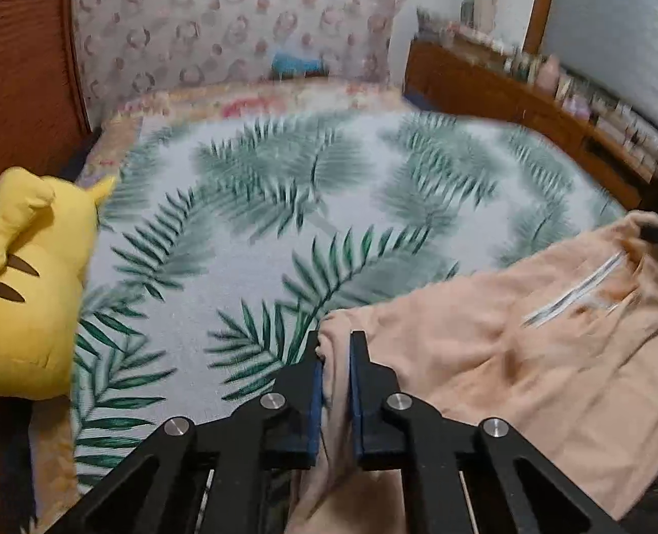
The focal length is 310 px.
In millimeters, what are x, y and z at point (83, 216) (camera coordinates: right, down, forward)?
(-389, -78, 379)

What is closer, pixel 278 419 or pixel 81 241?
pixel 278 419

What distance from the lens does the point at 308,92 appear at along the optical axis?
115.2 centimetres

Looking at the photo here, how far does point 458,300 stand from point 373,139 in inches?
8.38

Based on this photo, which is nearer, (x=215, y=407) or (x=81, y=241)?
(x=215, y=407)

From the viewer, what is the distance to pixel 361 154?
27.9cm

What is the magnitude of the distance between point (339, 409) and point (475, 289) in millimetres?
109

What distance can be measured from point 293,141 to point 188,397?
24.4cm

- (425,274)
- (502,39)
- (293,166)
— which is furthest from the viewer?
(502,39)

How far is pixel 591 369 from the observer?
12.2 cm

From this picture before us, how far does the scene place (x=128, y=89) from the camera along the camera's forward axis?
55.17 inches

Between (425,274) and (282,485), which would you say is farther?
(425,274)

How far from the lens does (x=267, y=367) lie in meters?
0.139

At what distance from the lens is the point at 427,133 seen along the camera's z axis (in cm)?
34.1

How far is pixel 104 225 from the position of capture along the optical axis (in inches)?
7.50

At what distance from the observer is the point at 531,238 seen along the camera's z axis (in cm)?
22.7

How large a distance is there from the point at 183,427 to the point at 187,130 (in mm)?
324

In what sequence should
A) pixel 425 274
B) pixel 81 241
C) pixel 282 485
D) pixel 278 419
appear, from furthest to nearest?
pixel 81 241 → pixel 425 274 → pixel 282 485 → pixel 278 419

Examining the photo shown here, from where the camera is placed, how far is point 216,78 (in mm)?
1583

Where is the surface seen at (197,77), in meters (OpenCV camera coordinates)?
(-0.810, -1.149, 1.536)

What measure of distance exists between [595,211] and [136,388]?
0.487 m

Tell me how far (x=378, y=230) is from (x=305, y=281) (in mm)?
66

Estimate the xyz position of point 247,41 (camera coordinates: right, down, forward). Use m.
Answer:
(-0.496, -1.353, 1.482)
